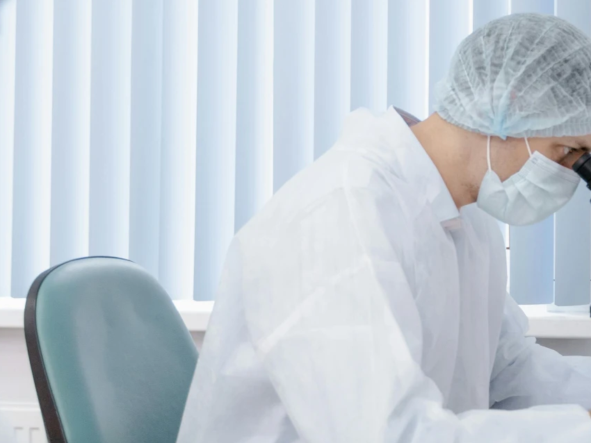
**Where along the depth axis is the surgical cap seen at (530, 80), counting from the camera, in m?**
1.97 meters.

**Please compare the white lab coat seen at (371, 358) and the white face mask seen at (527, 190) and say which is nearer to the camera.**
The white lab coat.

